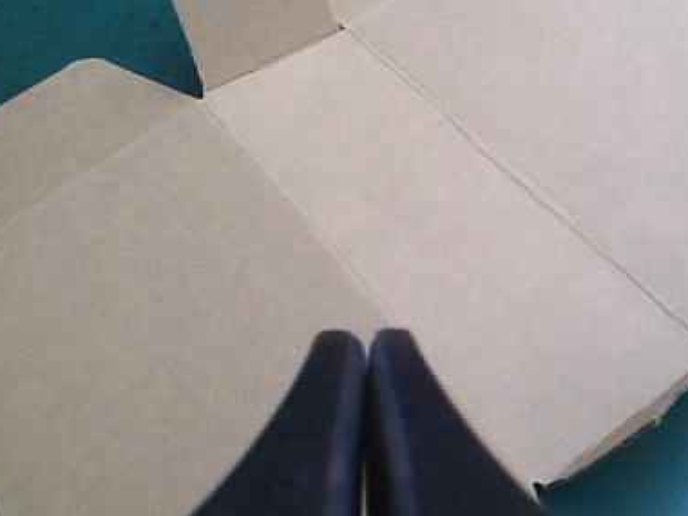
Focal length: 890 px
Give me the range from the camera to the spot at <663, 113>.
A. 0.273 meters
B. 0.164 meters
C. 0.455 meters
C
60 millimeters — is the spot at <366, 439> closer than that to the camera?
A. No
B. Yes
A
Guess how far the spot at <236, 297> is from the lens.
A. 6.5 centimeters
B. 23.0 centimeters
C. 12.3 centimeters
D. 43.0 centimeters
D
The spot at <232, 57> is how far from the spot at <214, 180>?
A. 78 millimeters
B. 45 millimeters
A
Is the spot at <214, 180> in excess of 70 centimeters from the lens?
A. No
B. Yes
A
